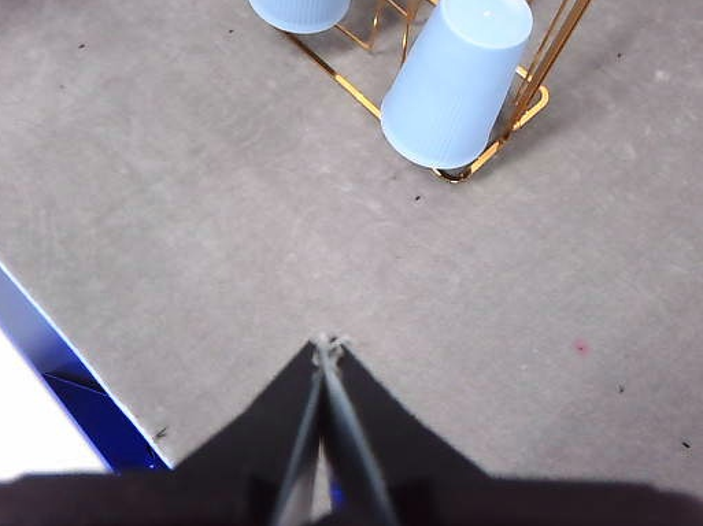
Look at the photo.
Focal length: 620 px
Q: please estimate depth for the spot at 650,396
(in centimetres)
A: It's about 44.1 cm away.
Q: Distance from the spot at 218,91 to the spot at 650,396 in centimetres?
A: Best guess: 39.1 cm.
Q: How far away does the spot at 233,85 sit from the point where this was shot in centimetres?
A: That's 49.2 cm.
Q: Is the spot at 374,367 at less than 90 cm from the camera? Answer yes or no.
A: yes
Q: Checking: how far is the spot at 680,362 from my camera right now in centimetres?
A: It's 45.1 cm away.
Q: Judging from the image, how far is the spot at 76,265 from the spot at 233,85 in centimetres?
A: The distance is about 18.7 cm.
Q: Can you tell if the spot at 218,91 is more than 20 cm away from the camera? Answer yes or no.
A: yes
